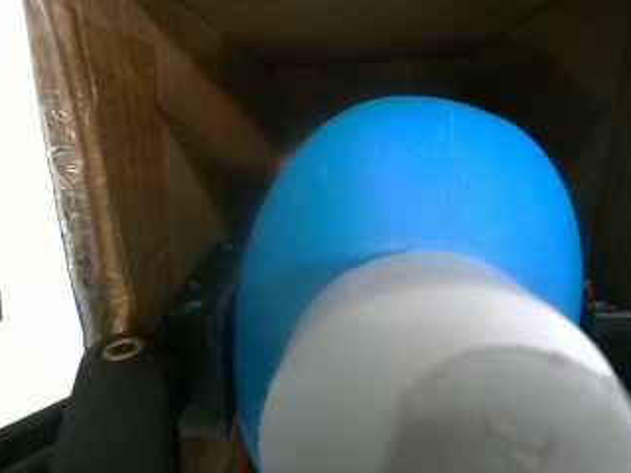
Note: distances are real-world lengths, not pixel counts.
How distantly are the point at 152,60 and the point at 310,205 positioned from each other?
0.038m

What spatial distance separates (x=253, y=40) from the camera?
0.135 metres

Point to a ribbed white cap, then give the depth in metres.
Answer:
[454,371], 0.050 metres

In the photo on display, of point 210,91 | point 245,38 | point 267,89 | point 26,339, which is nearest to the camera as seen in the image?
point 210,91

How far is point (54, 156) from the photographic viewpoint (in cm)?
6.2

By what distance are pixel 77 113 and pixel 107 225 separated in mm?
16

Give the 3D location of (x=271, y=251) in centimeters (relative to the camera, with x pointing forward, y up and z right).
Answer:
(8.1, -0.3, -0.8)

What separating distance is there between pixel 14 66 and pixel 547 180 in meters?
0.280

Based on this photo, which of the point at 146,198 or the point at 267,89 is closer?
the point at 146,198

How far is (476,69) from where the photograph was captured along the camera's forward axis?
0.179m

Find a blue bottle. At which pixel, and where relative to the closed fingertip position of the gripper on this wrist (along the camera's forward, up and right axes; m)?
(411, 215), offset (-0.038, 0.011, 0.002)

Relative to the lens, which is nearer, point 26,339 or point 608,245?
point 608,245

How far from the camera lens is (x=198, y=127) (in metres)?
0.098

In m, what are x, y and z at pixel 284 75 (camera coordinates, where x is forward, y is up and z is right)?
(0.210, 0.078, -0.015)

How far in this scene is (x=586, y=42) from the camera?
9.3 cm

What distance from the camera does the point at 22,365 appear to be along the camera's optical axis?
289 millimetres

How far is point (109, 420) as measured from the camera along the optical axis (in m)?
0.060

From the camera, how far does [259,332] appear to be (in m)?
0.082

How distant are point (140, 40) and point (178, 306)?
0.151ft
